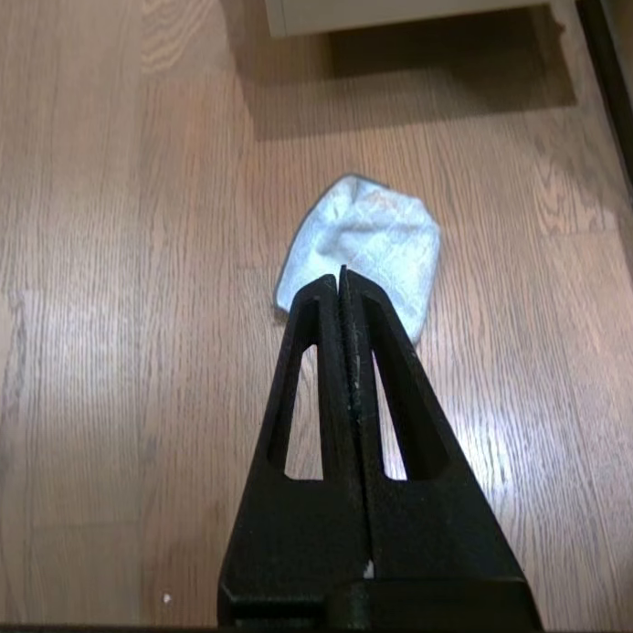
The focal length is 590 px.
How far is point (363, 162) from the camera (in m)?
0.78
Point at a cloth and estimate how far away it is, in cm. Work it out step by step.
Pixel: (367, 237)
Edges: (294, 239), (436, 271)
Size in pixels = √((436 − 294)² + (271 − 239)²) = 146 px
Real size ≈ 17.6 cm
Distance = focal length × real size / size in pixels = 590 × 17.6 / 146 = 71.1 cm
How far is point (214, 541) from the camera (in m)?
0.64
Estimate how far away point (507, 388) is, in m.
0.68
